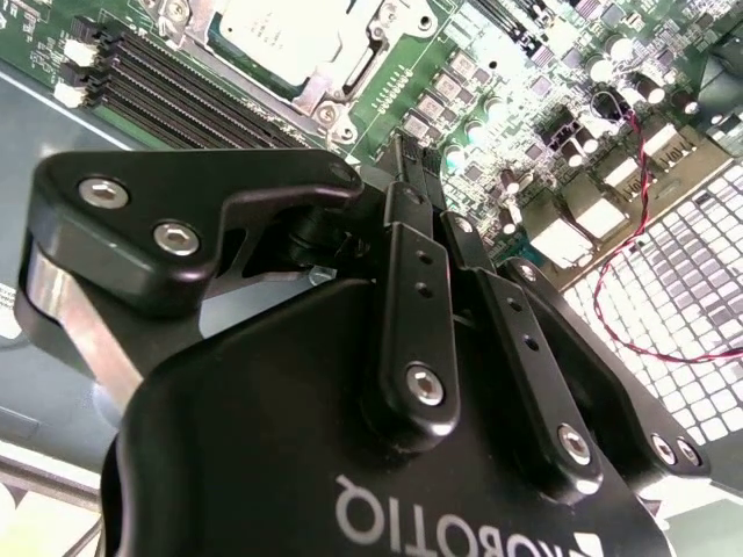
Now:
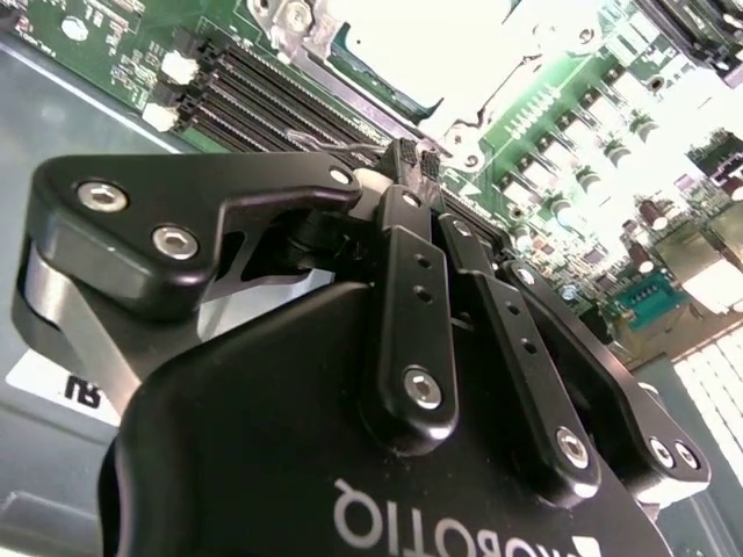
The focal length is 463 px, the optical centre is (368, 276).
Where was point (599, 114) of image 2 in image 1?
[448, 91]
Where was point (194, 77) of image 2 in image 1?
[94, 60]
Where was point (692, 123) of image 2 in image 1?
[530, 99]
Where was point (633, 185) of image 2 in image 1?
[491, 155]
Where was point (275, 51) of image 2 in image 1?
[165, 38]
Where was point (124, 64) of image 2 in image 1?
[41, 50]
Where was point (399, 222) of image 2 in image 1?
moved
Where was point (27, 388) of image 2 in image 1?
out of view
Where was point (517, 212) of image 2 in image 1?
hidden
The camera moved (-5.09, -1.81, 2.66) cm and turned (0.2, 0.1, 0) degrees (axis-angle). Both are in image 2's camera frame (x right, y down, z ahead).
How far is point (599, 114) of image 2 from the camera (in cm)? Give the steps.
Same point in image 1: (448, 91)
Lens distortion: small
With the camera's turn undone = (448, 91) rotated by (-0.2, -0.1, 0) degrees = (447, 93)
Disparity in x = 447 - 599 = -152 px
Pixels from centre = 447 - 368 = 79 px
Depth = (focal length × move right - pixels from centre × move ahead) / disparity = (463 × (-5.09) - 79 × 2.66) / (-152) = (-2356.67 - 210.14) / (-152) = -2566.81 / (-152) = 16.9 cm
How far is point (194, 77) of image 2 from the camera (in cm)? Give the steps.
Same point in image 1: (94, 60)
Lens distortion: small
With the camera's turn undone = (94, 60) rotated by (-0.2, -0.1, 0) degrees = (93, 62)
Disparity in x = 93 - 194 = -101 px
Pixels from centre = 93 - 368 = -275 px
Depth = (focal length × move right - pixels from centre × move ahead) / disparity = (463 × (-5.09) - (-275) × 2.66) / (-101) = (-2356.67 - (-731.5)) / (-101) = -1625.17 / (-101) = 16.1 cm
